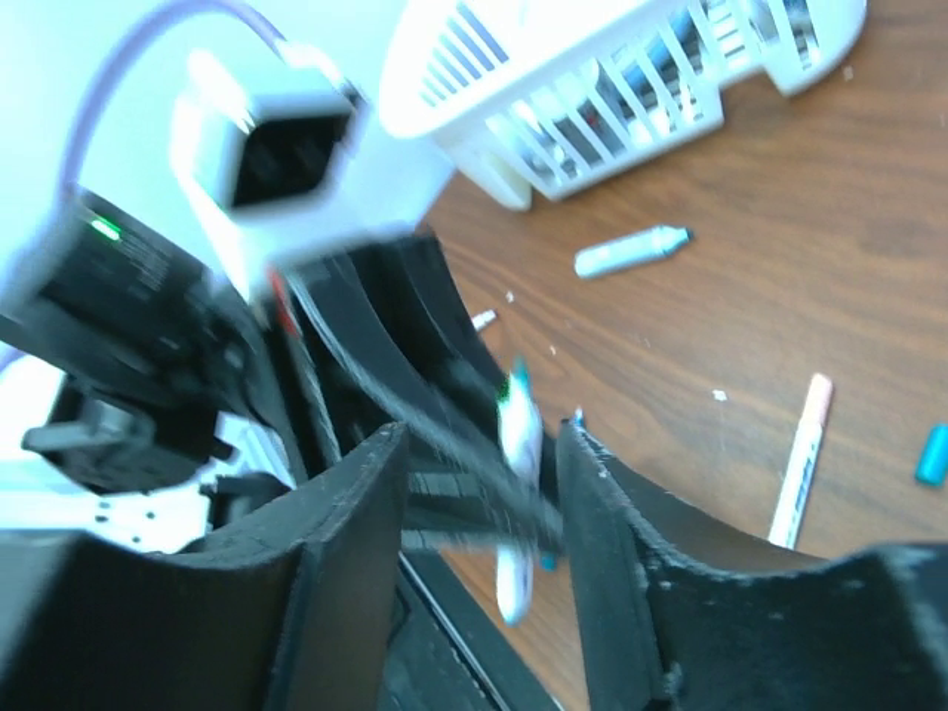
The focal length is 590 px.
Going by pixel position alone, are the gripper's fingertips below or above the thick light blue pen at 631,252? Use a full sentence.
In the image, the gripper's fingertips are below the thick light blue pen at 631,252.
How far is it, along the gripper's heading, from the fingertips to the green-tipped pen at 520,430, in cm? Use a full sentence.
The axial distance from the jaws to the green-tipped pen at 520,430 is 1.5 cm.
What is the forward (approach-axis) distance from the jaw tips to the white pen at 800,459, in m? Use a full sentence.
In the gripper's forward direction, the gap from the tips to the white pen at 800,459 measures 0.091 m.
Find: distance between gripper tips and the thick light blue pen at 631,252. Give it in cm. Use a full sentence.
Right now, the thick light blue pen at 631,252 is 36.4 cm from the gripper tips.
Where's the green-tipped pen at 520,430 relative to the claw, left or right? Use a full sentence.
To grasp the green-tipped pen at 520,430, the jaws have to slide right.
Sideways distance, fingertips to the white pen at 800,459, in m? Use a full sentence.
Laterally, the white pen at 800,459 lies away from the gripper tips by 0.185 m right.
